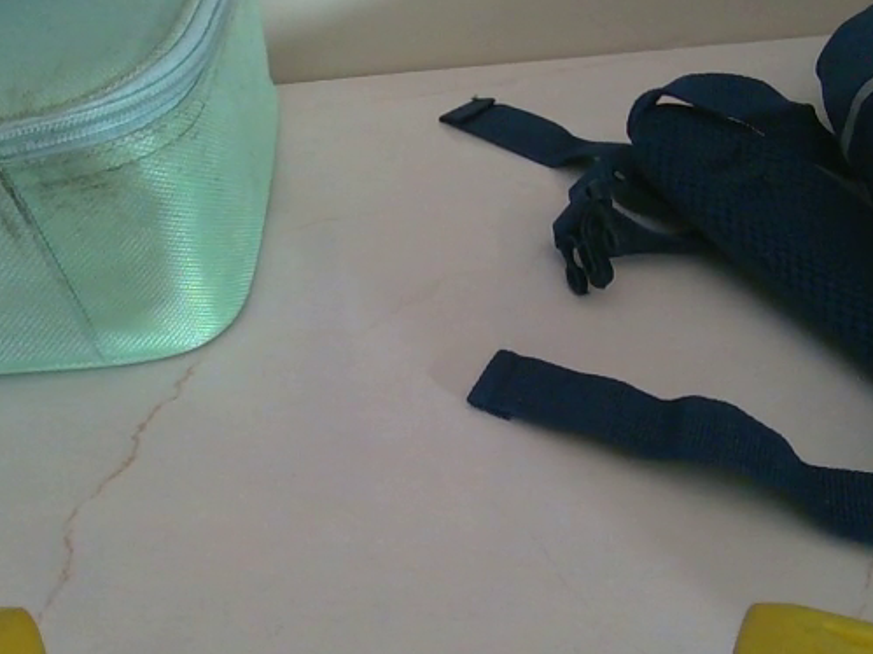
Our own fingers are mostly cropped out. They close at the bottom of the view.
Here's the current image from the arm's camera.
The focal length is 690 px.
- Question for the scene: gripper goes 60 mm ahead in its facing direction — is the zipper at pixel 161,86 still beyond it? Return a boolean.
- true
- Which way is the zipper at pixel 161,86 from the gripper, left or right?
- left
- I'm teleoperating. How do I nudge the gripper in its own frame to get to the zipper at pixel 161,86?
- 63 mm left, 62 mm up and 138 mm forward
